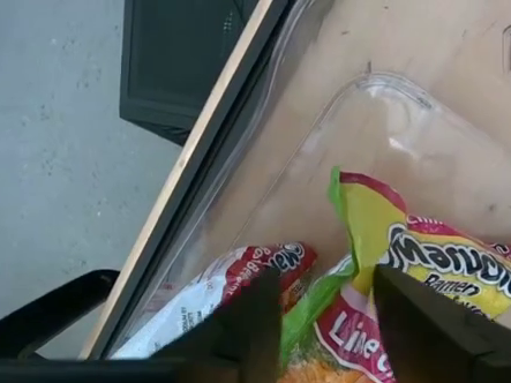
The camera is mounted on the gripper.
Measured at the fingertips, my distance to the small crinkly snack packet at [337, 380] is 3.8cm.
